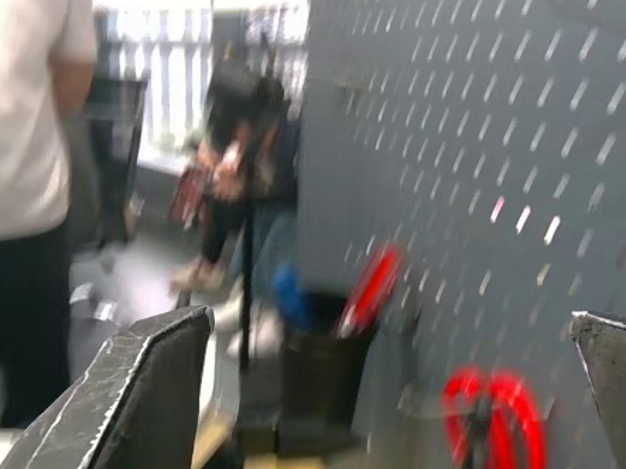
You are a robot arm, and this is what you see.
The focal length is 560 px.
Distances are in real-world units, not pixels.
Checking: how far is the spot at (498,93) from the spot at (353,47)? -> Best guess: 0.224 metres.
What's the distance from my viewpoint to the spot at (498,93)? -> Looks like 0.325 metres.
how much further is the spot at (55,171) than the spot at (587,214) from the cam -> The spot at (55,171) sits 0.748 metres further back.
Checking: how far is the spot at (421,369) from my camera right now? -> It's 0.424 metres away.
